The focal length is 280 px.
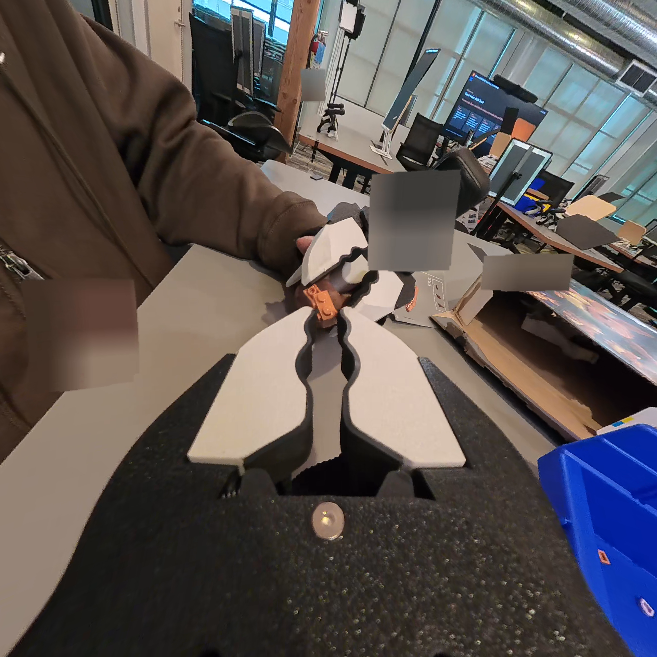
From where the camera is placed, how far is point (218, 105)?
183.5 centimetres

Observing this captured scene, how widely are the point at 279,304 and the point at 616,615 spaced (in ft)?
1.184

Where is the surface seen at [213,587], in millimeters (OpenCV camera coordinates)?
(-18, 39, 42)

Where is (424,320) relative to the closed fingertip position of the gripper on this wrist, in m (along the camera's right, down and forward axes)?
(0.135, -0.002, 0.241)

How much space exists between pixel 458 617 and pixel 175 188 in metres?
0.412

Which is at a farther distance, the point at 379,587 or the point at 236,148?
the point at 236,148

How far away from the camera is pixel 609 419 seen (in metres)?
0.354

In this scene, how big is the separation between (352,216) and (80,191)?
0.238m

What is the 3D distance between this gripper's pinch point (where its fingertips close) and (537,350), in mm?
434

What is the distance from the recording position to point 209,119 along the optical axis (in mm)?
1921

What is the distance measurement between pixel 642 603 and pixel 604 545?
3.4 centimetres

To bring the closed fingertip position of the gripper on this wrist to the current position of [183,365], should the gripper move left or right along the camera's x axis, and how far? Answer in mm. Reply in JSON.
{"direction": "left", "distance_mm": 115}

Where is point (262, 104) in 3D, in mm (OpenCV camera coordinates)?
(-524, -1789, 2205)

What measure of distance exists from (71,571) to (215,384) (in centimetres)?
4.5

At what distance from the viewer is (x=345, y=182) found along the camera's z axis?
1829 millimetres

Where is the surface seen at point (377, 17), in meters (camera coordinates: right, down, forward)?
(0.844, -5.304, 4.703)

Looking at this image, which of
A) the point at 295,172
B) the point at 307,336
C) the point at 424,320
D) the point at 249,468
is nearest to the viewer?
the point at 249,468

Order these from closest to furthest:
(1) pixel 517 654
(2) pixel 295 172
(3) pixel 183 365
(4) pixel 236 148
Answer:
1. (1) pixel 517 654
2. (3) pixel 183 365
3. (4) pixel 236 148
4. (2) pixel 295 172

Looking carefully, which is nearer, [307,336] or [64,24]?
[307,336]

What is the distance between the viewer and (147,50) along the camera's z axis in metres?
2.400

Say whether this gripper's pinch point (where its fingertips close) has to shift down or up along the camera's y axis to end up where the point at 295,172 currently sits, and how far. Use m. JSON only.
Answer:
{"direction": "up", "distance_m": 0.384}

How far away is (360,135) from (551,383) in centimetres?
275.2

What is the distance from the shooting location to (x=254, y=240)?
0.343m

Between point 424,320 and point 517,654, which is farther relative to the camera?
point 424,320

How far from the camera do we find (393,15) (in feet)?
15.338

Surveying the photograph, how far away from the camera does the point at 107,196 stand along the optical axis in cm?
26.9

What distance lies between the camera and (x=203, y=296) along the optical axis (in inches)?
11.02
